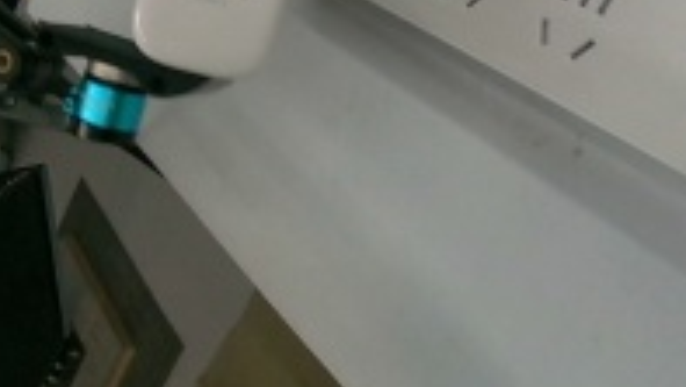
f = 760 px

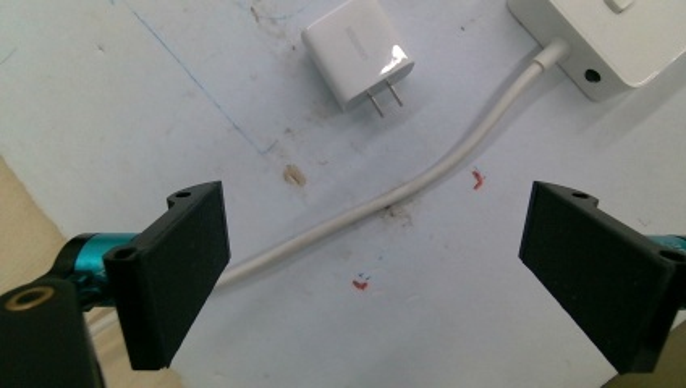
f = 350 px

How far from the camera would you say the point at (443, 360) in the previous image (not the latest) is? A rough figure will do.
~26 centimetres
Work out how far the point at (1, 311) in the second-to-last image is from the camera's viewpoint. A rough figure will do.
~8 centimetres
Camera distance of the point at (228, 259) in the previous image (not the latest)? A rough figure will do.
~134 centimetres
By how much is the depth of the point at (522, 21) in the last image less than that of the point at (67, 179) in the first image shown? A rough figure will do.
161 centimetres
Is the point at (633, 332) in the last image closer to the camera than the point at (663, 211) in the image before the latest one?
yes
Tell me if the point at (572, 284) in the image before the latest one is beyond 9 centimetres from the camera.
yes
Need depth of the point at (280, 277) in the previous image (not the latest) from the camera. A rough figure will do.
~32 centimetres
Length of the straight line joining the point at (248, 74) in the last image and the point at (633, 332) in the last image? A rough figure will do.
~22 centimetres
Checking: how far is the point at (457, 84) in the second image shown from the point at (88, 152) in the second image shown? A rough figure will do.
~24 centimetres
